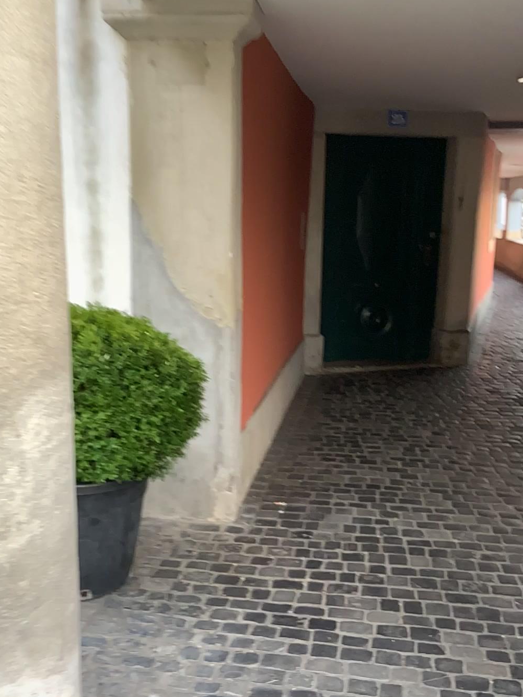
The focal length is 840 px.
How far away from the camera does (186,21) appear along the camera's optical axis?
3.31 metres

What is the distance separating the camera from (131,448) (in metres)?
2.71

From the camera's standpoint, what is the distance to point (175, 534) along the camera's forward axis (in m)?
3.53

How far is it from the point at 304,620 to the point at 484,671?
61cm

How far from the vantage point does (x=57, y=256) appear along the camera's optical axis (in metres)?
1.59

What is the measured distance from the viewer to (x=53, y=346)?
5.29ft

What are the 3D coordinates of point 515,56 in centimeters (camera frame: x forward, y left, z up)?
(430, -131, 150)

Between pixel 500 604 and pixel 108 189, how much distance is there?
2.22 meters

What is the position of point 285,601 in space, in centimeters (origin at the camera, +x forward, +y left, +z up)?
(295, -8, -89)

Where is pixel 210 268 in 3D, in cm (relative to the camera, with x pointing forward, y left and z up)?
(348, 21, 33)

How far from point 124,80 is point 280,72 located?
1820 mm

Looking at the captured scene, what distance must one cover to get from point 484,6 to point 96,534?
8.01 ft

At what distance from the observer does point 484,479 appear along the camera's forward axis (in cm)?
422

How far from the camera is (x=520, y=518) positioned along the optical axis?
3.72 m

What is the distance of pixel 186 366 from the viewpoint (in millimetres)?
3013

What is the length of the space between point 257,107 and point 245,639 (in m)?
3.19

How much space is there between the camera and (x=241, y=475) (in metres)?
3.80
